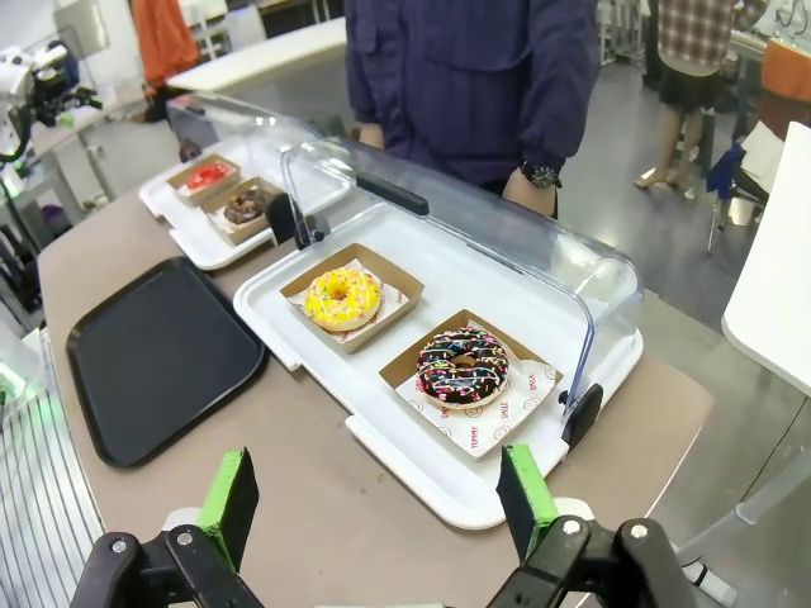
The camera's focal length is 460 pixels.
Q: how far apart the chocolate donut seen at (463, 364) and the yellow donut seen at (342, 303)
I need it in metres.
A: approximately 0.163 m
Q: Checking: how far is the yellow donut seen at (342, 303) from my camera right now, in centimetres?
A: approximately 54.1 cm
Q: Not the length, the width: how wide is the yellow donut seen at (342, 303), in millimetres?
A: approximately 92 mm
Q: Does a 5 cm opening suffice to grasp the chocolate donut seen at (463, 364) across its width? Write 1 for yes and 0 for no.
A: 0
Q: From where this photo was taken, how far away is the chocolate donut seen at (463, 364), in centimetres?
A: approximately 47.8 cm
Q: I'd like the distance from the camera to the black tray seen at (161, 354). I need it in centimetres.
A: approximately 56.9 cm
